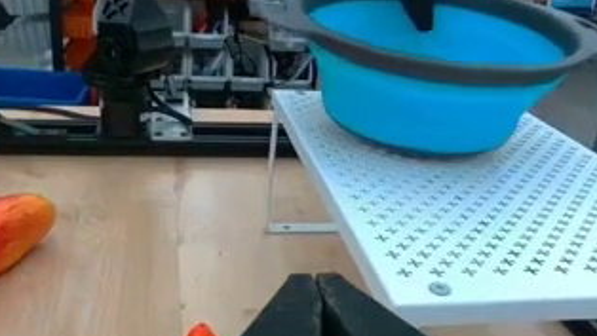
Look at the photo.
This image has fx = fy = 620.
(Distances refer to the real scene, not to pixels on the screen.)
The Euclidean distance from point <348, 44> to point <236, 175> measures 35.2 cm.
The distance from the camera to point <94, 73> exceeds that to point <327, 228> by 9.5 cm.
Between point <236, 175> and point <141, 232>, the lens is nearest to point <141, 232>.
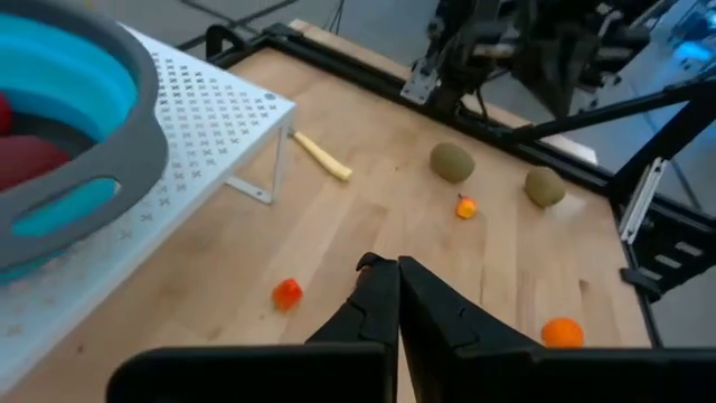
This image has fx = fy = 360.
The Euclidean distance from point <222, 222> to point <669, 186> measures 353.4 cm.
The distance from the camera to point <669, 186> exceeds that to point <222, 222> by 241.1 cm.
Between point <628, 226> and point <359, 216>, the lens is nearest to point <359, 216>.
